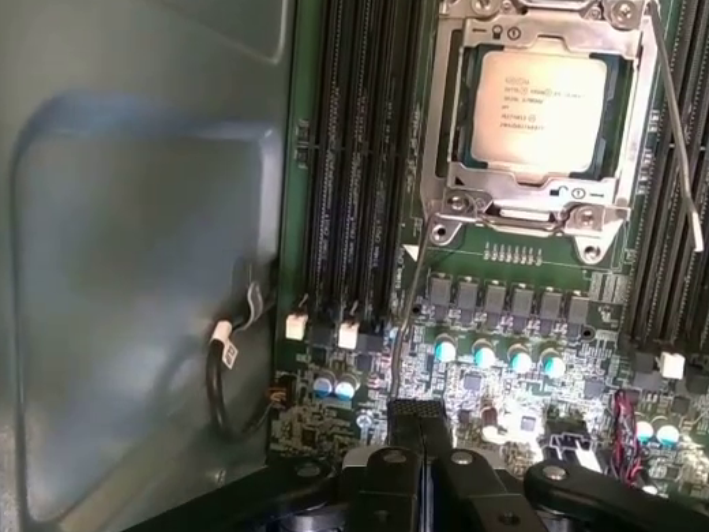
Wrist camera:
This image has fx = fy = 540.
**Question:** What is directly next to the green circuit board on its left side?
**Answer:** A grey metal panel is next to the board on its left.

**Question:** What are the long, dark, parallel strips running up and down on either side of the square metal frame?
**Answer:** Memory slots

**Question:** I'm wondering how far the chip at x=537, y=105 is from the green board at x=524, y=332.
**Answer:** about 84 mm

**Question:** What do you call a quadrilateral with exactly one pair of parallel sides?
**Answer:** It is called a trapezoid, or a trapezium in British English.

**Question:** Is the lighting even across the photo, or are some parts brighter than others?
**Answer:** It is uneven, with some parts of the circuit board much brighter than others.

